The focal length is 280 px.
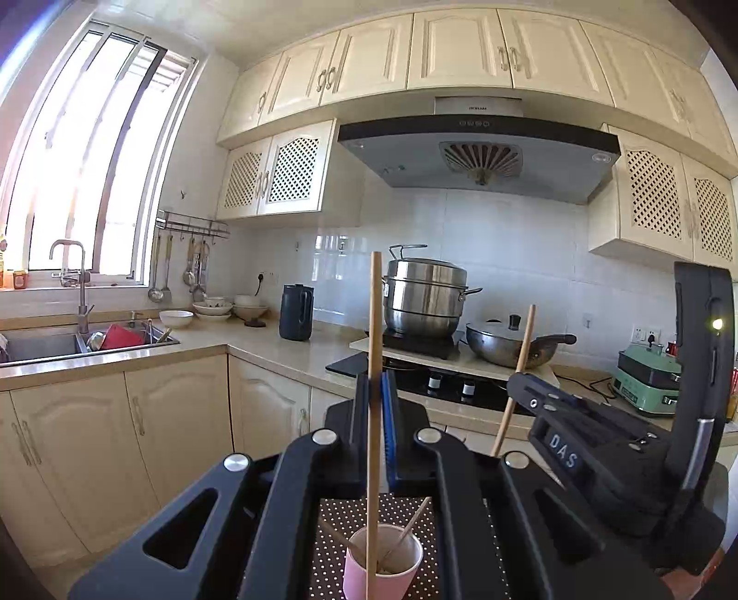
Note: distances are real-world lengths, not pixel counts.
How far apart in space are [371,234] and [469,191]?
50.5 cm

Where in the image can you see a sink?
[69,344]

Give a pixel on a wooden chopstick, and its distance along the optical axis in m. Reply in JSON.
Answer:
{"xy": [375, 323], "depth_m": 0.145}

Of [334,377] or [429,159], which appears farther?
[429,159]

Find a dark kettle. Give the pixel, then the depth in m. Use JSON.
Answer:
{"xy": [296, 312], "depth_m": 1.149}

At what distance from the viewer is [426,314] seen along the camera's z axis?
866 mm

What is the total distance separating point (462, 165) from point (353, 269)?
72.8cm

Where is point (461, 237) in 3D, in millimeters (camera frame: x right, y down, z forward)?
(386, -307, 1162)

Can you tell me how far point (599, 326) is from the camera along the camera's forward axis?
91.7 cm

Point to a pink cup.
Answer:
(383,566)

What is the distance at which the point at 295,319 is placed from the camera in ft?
3.78

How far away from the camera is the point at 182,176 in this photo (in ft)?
3.68

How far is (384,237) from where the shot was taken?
1317 mm

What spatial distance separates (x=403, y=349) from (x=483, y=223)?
67.2cm

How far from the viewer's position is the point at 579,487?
6.6 centimetres

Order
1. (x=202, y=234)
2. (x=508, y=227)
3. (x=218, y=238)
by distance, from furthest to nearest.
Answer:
(x=218, y=238)
(x=202, y=234)
(x=508, y=227)

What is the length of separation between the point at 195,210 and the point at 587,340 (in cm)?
199.9

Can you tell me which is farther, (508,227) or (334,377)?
(508,227)

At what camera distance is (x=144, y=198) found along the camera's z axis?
3.322ft

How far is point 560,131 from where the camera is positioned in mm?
534

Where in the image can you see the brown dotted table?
(415, 513)

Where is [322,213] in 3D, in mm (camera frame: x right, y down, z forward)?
(-207, -403, 1144)
